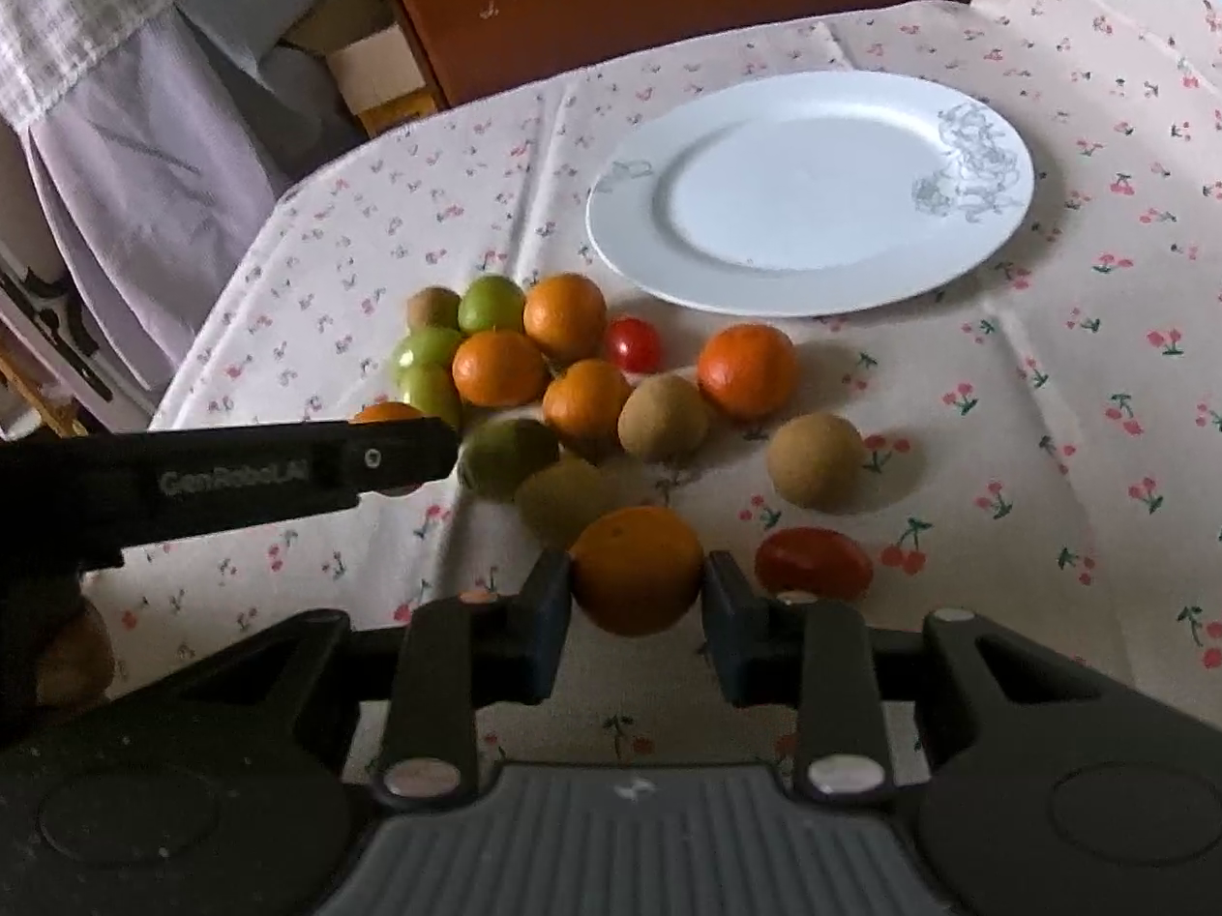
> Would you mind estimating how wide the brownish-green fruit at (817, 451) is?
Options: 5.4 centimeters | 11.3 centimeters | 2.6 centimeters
2.6 centimeters
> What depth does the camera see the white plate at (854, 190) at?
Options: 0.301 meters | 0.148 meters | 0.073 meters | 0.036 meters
0.301 meters
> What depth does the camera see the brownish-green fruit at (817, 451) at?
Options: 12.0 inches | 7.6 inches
7.6 inches
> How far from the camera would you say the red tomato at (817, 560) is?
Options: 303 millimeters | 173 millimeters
173 millimeters
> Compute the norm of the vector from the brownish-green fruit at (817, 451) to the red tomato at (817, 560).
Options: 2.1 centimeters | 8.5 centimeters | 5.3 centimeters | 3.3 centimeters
3.3 centimeters
